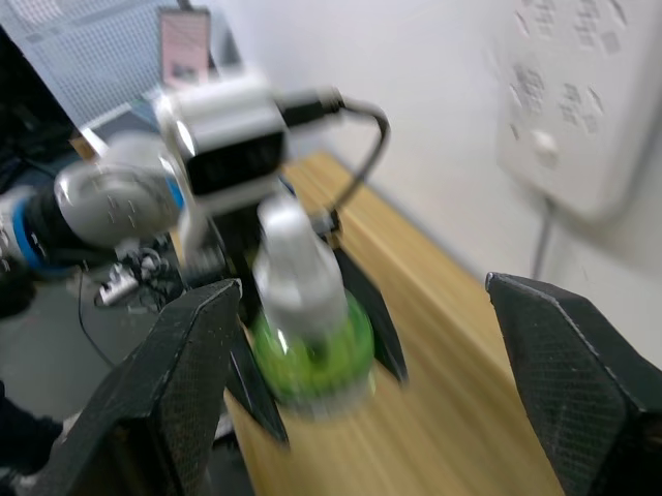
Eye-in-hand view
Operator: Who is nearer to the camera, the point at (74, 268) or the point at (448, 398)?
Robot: point at (74, 268)
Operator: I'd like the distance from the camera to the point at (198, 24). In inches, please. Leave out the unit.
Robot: 37.9
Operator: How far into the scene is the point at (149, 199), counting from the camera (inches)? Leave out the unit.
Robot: 11.3
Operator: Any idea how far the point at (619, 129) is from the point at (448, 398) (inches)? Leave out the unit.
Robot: 10.4
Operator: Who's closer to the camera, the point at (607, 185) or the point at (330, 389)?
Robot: point at (330, 389)
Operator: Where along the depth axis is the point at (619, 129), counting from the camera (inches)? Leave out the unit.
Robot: 8.2
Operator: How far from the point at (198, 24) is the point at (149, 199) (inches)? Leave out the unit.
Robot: 34.2
